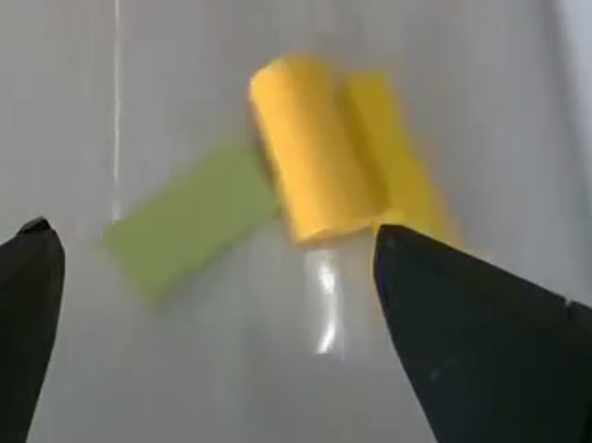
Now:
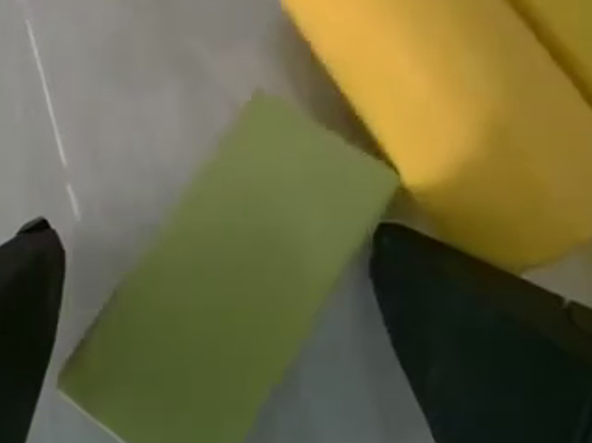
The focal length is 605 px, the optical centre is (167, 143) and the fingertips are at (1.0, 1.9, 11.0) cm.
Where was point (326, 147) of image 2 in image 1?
[242, 172]
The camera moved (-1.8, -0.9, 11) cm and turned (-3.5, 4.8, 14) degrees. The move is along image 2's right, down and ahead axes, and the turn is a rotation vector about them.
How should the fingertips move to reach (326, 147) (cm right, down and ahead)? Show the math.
Same point in image 1: (242, 172)
Lens distortion: small
With the camera's turn undone = (242, 172) rotated by (3.5, -4.8, -14) degrees = (192, 123)
Shift in x = 192 - 326 = -134 px
Pixels from centre = 192 - 167 = 25 px
Depth = (focal length * move right - pixels from centre * move ahead) / shift = (605 * (-1.8) - 25 * 11) / (-134) = (-1089 - 275) / (-134) = -1364 / (-134) = 10.2 cm
Right of the camera = (x - centre x) * depth / focal length = (326 - 167) * 10.2 / 605 = 2.7 cm
Down from the camera = (y - centre y) * depth / focal length = (147 - 143) * 10.2 / 605 = 0.1 cm
From the fingertips = (right, down, depth) - fingertips = (2.7, 0.1, 10.2) - (1.0, 1.9, 11.0) = (1.7, -1.8, -0.8) cm
Between the fingers? no
